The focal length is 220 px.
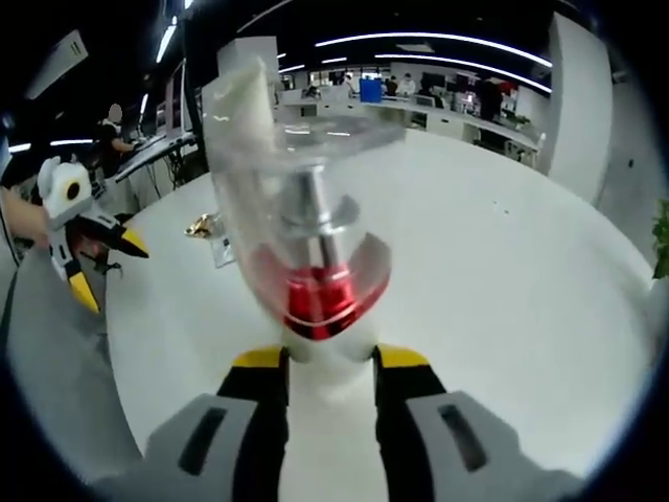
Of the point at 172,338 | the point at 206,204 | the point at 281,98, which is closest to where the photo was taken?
the point at 172,338

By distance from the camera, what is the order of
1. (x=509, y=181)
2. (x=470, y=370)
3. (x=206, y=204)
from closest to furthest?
(x=470, y=370), (x=206, y=204), (x=509, y=181)

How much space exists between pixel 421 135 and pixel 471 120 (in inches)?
69.19

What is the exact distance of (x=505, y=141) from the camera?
6.320ft

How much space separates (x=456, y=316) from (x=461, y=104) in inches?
193.12

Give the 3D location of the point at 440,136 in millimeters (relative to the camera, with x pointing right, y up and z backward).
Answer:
(462, 485, -766)

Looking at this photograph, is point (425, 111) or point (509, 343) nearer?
point (509, 343)

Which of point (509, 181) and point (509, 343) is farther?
point (509, 181)

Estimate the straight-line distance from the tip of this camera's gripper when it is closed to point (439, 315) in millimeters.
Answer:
105

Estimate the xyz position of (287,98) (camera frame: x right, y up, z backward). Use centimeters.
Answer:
(-74.4, 252.6, -299.1)

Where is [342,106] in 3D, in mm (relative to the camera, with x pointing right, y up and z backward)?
(125, 1822, -2357)

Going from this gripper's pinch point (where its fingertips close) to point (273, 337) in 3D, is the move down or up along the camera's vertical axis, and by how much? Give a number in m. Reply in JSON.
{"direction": "down", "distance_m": 0.022}

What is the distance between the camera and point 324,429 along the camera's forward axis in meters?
0.12

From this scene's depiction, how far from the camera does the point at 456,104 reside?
126.68 inches

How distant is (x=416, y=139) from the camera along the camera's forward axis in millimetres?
688

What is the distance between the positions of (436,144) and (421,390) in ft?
2.60

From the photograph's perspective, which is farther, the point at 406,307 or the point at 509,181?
the point at 509,181

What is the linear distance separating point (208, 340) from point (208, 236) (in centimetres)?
17.9

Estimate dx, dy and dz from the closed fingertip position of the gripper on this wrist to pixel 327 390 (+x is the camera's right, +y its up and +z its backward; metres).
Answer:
(-0.015, -0.051, -0.014)

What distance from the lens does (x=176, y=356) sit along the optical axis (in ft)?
0.51

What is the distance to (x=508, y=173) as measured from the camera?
1.565ft

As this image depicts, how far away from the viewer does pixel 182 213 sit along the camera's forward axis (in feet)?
1.22

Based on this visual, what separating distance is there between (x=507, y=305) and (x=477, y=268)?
62 mm

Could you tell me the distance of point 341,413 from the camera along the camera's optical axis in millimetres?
127

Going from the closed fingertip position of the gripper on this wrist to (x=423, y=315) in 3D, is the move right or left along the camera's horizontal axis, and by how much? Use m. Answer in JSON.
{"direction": "right", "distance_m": 0.073}

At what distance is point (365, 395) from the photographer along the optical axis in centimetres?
13.6

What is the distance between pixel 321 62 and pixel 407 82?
215.8 centimetres
